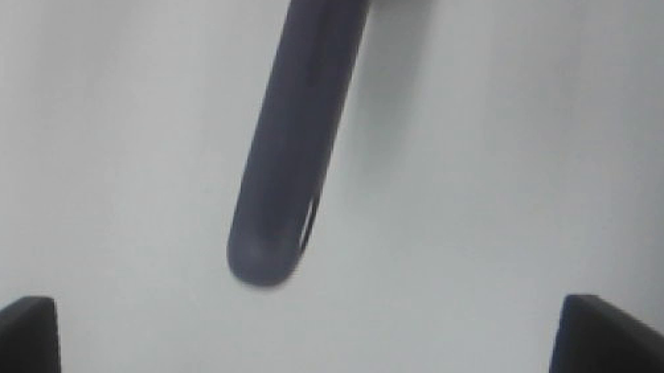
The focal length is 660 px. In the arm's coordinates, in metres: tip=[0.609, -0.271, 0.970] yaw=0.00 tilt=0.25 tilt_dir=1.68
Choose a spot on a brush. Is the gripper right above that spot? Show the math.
Brush: pixel (319, 74)
Where the gripper would land: (307, 226)
Error right in the image ≈ 0.004 m
Error up in the image ≈ 0.051 m
Image right, in the arm's axes = (cos(yaw), sin(yaw)) = (cos(0.00), sin(0.00)) = (1.000, 0.000)
Image up, in the arm's axes = (-sin(yaw), cos(yaw)) = (0.000, 1.000)
Move = error right · image right + error up · image up = 0.004 · (1.000, 0.000) + 0.051 · (0.000, 1.000) = (0.004, 0.051) m
Goal = tip + move = (0.609, -0.271) + (0.004, 0.051) = (0.613, -0.220) m
Distance to move = √(0.004² + 0.051²) = 0.051 m
Lined up (within 0.02 m)? 0.051 ≥ 0.02, so no
